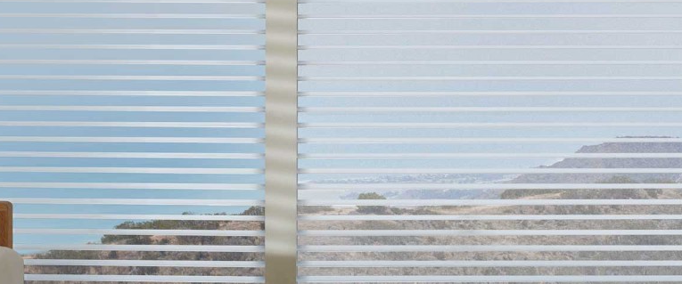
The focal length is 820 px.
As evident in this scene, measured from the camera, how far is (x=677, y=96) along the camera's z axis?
12.2 ft

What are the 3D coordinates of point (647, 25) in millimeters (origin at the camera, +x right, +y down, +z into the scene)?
(1356, -519, 3717)

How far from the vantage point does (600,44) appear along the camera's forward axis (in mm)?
3705

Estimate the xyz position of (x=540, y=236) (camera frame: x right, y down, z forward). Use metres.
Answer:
(0.89, 0.42, 3.75)

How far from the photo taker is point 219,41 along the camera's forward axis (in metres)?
3.61

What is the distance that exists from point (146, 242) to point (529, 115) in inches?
71.0

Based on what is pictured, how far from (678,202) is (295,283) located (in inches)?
68.6

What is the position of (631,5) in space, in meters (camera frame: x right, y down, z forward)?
(1.29, -0.61, 3.72)

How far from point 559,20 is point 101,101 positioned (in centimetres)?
207

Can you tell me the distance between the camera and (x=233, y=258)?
3.68m

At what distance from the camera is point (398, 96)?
3.66 metres

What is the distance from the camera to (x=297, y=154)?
3.63 meters

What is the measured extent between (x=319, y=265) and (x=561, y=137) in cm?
122

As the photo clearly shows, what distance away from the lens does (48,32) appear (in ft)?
11.7

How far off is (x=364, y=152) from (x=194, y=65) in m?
0.85

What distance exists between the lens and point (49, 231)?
3.62 m

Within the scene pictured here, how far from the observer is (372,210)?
369 centimetres

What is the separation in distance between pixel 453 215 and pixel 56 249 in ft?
5.88
